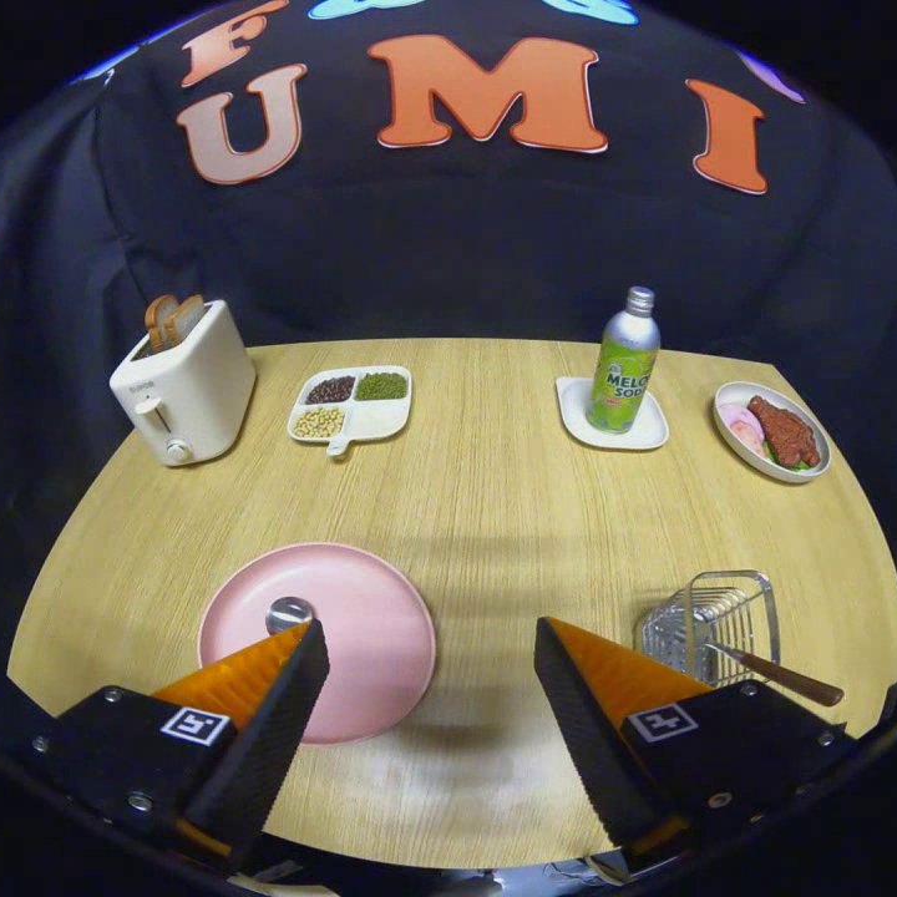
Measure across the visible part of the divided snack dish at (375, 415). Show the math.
Actual size ~ 16.4 cm
Opposite edges: (288, 416), (411, 405)
Apparent size = sqrt((411 - 288)**2 + (416 - 405)**2) = 123 px
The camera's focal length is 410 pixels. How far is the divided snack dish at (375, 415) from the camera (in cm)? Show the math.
Depth = focal length * actual size / apparent size = 410 * 16.4 / 123 = 54.7 cm
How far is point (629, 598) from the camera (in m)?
0.308
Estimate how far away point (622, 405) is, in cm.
41.7
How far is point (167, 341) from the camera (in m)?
0.402
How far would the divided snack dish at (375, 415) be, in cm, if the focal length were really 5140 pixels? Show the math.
Depth = focal length * actual size / apparent size = 5140 * 16.4 / 123 = 685.3 cm
